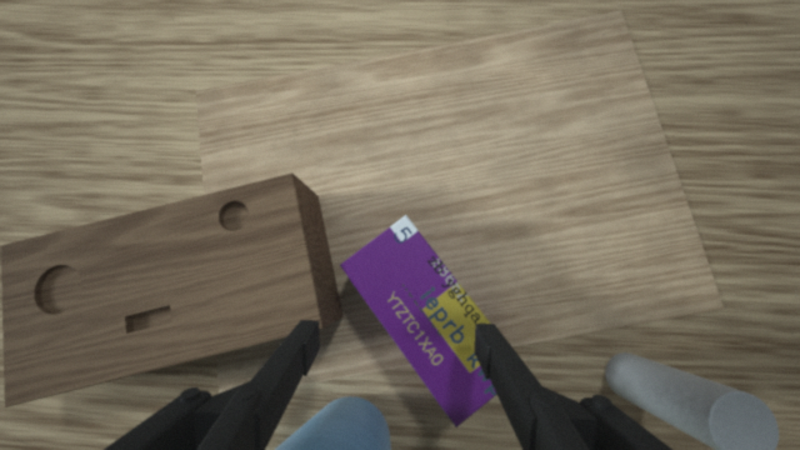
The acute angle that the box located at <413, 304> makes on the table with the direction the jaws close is 52°.
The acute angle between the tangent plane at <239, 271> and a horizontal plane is 0°.
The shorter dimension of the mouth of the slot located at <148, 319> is 1 centimeter.
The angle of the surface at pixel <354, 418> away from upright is 7°.
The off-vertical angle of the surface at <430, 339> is 90°.
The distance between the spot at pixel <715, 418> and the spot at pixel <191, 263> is 24 centimeters.
